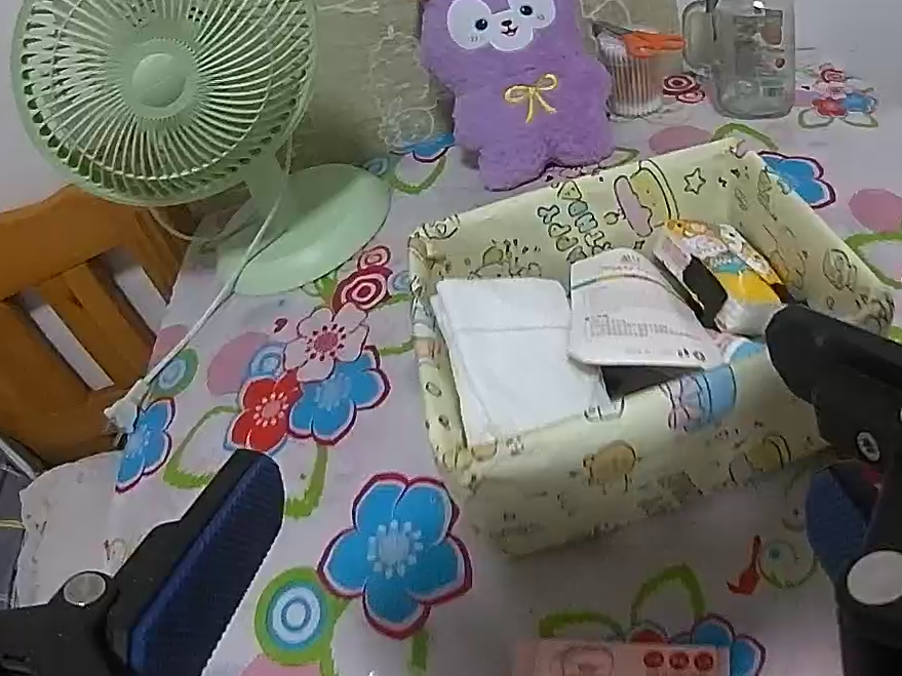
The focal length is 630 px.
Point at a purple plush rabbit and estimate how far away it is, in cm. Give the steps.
Position in the image: (519, 63)
Opposite edges: (445, 87), (584, 31)
Span in the image = √((584 - 445)² + (87 - 31)²) = 150 px
Real span ≈ 12.9 cm
Depth = focal length × real span / span in the image = 630 × 12.9 / 150 = 54.2 cm
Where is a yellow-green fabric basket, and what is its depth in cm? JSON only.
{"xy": [594, 483], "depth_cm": 23.6}
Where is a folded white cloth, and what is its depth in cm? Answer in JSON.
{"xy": [514, 350], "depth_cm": 26.9}
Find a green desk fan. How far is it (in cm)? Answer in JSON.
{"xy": [175, 73], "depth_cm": 32.5}
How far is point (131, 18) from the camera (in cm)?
29.8
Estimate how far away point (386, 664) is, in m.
0.255
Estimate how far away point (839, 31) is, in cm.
65.5
